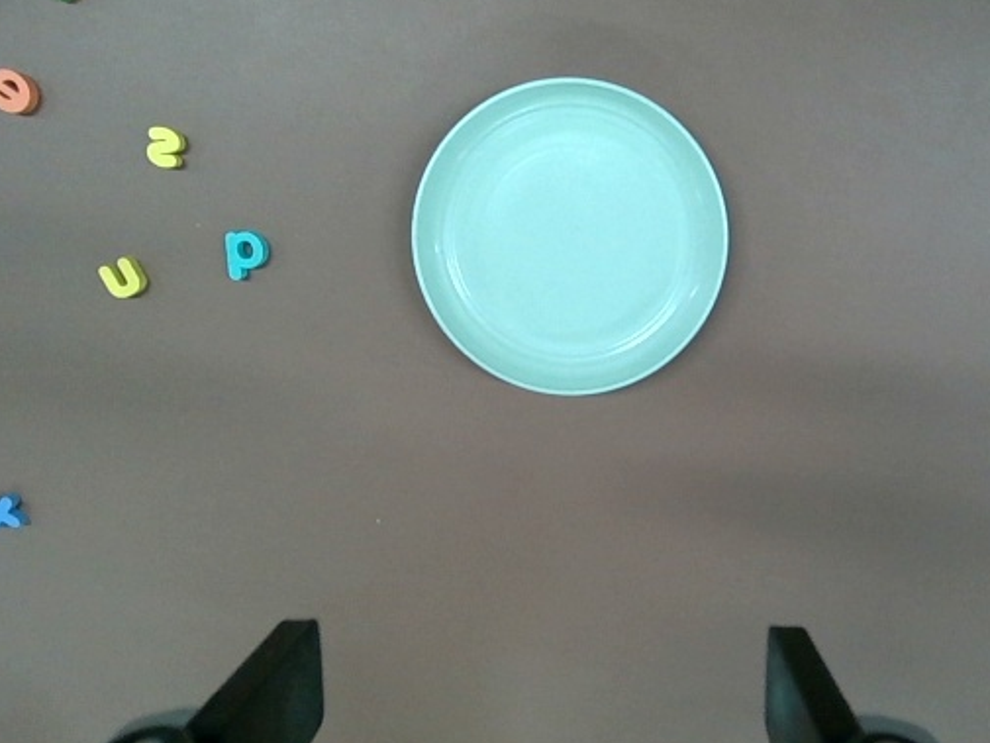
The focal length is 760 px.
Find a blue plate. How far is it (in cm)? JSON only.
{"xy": [571, 214], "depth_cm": 49.3}
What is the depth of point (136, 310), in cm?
51.5
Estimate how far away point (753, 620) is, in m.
0.577
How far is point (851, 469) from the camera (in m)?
0.545
